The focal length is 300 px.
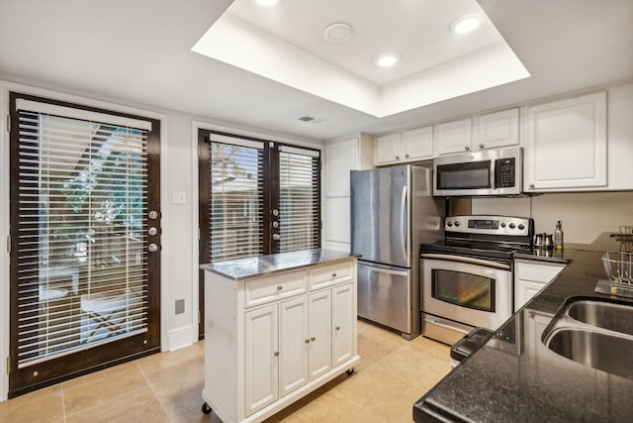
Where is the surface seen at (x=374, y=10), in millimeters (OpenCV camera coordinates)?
(345, -1196, 1797)

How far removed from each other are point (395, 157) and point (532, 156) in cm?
134

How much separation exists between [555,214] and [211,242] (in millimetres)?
3223

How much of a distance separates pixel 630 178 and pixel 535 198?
2.30ft

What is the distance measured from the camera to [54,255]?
221 cm

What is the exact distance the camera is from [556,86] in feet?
7.39

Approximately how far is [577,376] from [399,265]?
242 centimetres

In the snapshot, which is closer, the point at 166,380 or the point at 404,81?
the point at 166,380

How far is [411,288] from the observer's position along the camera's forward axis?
117 inches

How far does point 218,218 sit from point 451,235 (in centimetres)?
247

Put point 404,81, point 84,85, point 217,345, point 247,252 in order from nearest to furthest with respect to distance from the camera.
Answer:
point 217,345, point 84,85, point 404,81, point 247,252

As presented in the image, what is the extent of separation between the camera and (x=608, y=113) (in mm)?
2223

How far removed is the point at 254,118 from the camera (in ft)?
9.93

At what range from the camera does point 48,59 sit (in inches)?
73.2

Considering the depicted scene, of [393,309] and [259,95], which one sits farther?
[393,309]

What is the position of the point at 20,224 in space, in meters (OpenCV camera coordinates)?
(-2.04, 0.09, 2.08)

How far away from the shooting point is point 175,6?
1.39 m

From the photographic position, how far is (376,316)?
3225mm

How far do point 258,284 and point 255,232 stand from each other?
5.52 feet

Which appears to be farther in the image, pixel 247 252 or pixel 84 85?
pixel 247 252

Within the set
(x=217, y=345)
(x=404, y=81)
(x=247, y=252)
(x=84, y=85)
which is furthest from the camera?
(x=247, y=252)

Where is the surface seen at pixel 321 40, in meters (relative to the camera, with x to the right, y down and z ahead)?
(0.04, -1.21, 2.13)

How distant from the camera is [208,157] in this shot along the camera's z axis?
3.00 m
